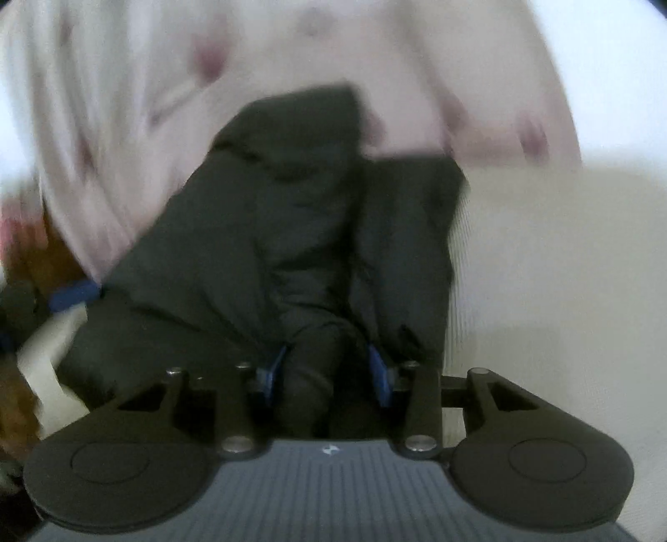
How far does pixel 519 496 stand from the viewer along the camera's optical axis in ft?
0.131

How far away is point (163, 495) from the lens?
40 millimetres

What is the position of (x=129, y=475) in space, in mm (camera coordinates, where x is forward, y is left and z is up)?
(42, 41, -37)

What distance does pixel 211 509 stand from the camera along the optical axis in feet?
0.132

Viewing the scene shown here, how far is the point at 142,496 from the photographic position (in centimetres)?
3.9

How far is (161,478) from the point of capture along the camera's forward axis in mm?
44

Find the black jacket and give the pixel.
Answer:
(292, 232)

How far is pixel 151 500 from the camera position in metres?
0.038

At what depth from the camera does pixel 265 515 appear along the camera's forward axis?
40mm

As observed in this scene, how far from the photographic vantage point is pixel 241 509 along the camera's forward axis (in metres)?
0.041
